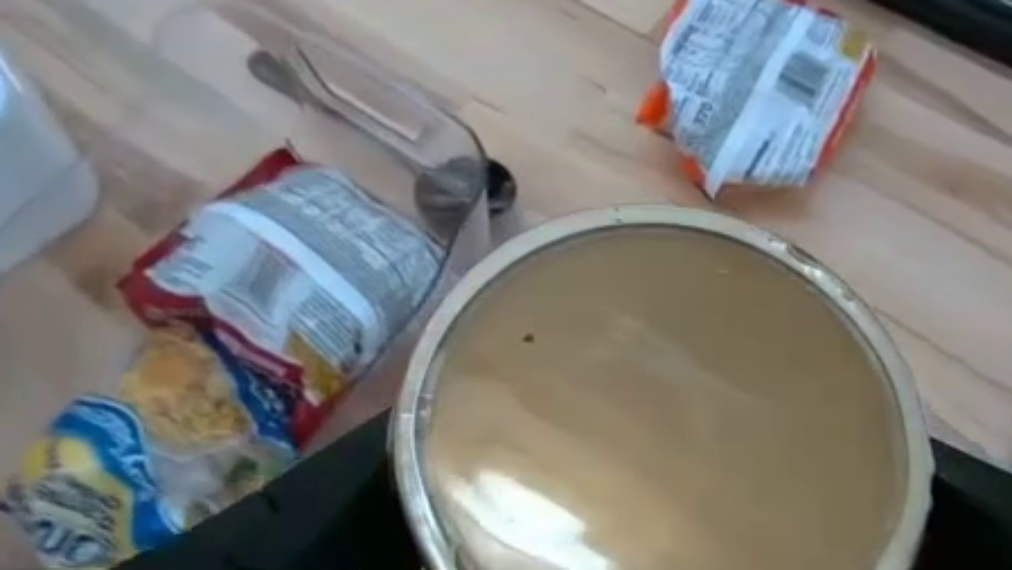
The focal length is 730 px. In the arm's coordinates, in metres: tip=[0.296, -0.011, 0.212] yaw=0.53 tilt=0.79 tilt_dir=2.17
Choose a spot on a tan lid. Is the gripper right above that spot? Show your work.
Tan lid: pixel (663, 451)
Where the gripper would land: (642, 434)
Offset right in the image ≈ 0.001 m
Offset up in the image ≈ -0.008 m
Image right, in the arm's axes = (cos(yaw), sin(yaw)) = (cos(0.53), sin(0.53)) = (0.863, 0.506)
Image up, in the arm's axes = (-sin(yaw), cos(yaw)) = (-0.506, 0.863)
Move = offset right × image right + offset up × image up = 0.001 × (0.863, 0.506) + (-0.008) × (-0.506, 0.863) = (0.005, -0.006) m
Target = tip + move = (0.296, -0.011) + (0.005, -0.006) = (0.301, -0.017) m
Distance to move = √(0.005² + (-0.006)²) = 0.008 m
Lined up (within 0.02 m)? 0.008 < 0.02, so yes
